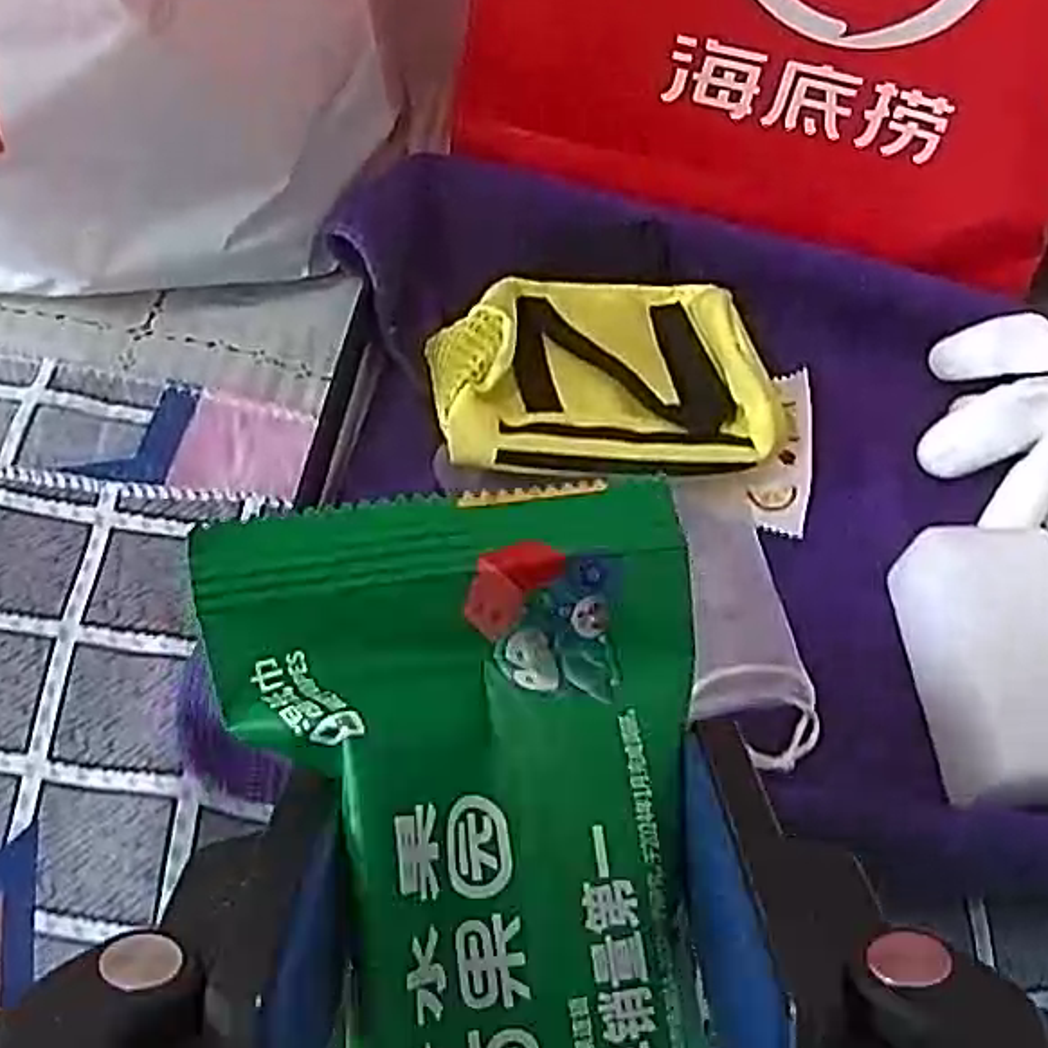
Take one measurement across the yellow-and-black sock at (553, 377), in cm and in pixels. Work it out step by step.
Actual span ≈ 10.2 cm
Endpoints: (427, 375), (771, 381)
Span in the image = sqrt((771 - 427)^2 + (381 - 375)^2) = 344 px
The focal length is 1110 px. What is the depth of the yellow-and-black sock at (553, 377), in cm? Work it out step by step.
Depth = focal length * actual span / span in the image = 1110 * 10.2 / 344 = 32.9 cm
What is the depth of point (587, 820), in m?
0.101
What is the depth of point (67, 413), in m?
0.320
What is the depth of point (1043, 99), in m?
0.326
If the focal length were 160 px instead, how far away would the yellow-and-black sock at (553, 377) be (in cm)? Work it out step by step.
Depth = focal length * actual span / span in the image = 160 * 10.2 / 344 = 4.7 cm
